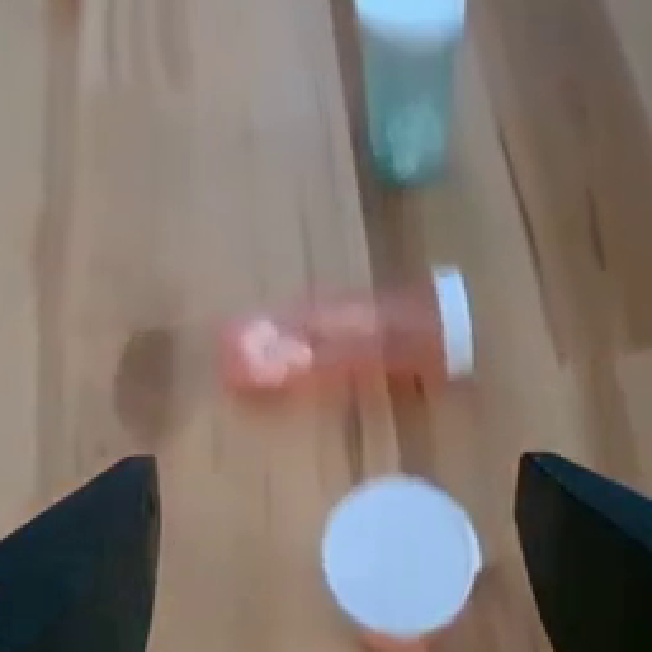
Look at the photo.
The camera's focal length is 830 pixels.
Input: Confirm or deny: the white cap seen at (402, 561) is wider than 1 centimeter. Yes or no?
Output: Yes.
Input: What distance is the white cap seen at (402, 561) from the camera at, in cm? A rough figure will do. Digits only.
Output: 14
